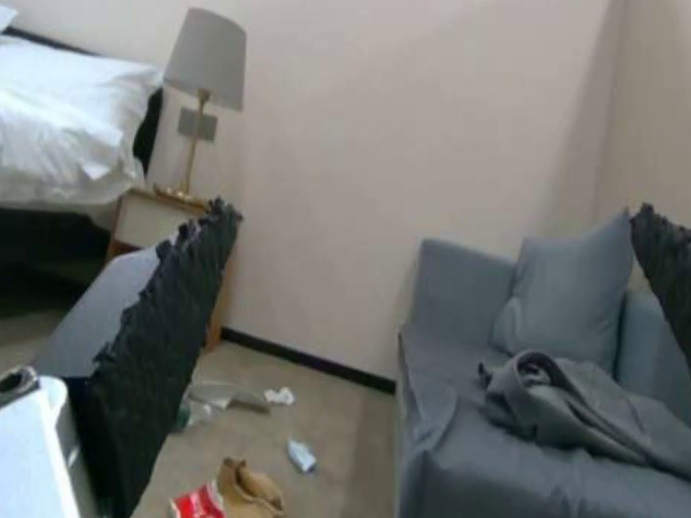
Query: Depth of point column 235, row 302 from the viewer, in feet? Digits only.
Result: 7.5
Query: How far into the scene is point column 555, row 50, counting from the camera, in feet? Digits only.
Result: 7.0
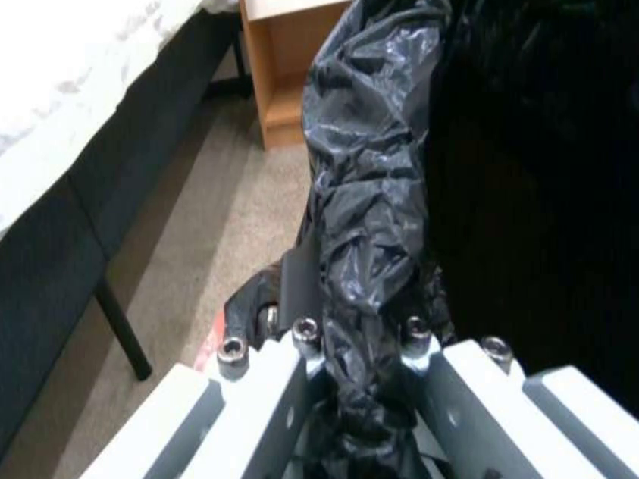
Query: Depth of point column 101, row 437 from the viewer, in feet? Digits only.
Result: 1.8
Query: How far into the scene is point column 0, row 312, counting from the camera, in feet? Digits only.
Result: 1.1
